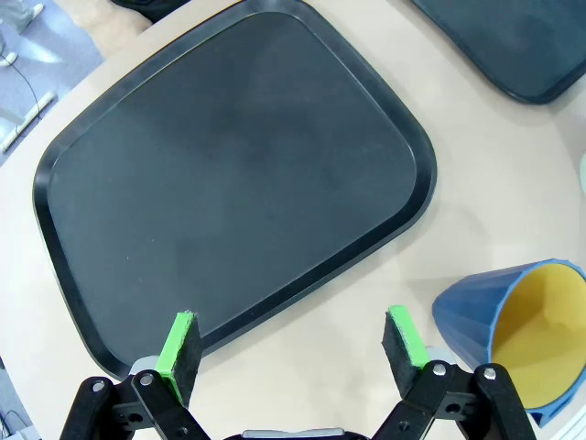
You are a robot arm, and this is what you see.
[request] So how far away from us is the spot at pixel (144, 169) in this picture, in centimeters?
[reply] From where the picture was taken, the spot at pixel (144, 169) is about 27.4 cm away.
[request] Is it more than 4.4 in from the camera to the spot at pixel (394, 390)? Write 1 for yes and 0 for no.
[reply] 1
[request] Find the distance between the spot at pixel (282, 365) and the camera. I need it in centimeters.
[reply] From where the picture was taken, the spot at pixel (282, 365) is about 24.4 cm away.
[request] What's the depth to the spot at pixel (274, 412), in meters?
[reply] In this image, the depth of the spot at pixel (274, 412) is roughly 0.239 m.
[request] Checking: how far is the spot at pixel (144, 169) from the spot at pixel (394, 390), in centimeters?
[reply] Straight-line distance, the spot at pixel (144, 169) to the spot at pixel (394, 390): 28.2 cm.
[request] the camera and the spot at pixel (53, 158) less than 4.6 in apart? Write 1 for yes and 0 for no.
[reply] 0
